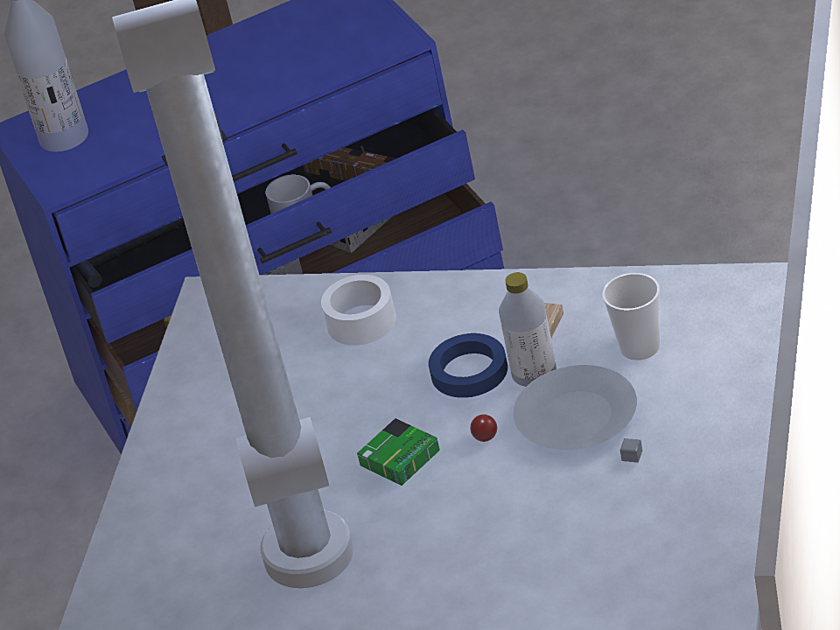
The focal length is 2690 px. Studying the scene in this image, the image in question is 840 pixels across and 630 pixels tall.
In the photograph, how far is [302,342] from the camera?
3.93 meters

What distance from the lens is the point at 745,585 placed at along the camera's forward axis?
3.41 m

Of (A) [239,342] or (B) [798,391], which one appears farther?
(A) [239,342]

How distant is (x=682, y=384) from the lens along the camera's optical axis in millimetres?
3718

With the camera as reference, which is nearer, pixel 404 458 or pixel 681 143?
pixel 404 458

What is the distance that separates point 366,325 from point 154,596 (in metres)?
0.54

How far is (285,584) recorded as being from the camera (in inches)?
139.49

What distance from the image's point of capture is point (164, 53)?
313.1cm

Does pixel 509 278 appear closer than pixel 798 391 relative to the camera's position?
No

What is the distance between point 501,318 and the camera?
12.172 ft

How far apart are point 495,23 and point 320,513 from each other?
2464 mm

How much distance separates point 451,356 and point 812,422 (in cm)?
91.3

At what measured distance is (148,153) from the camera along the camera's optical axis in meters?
4.59

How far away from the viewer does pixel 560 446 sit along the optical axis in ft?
11.94

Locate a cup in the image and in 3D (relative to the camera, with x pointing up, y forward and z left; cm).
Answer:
(634, 313), at (0.2, 370.3, -29.6)

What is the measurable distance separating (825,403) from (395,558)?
676 mm

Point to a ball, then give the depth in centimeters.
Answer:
(483,428), 367.4 centimeters

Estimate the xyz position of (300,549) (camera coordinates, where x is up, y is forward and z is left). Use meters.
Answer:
(-0.308, 3.528, 0.157)

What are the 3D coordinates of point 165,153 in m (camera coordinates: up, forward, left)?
(0.194, 3.228, 0.305)
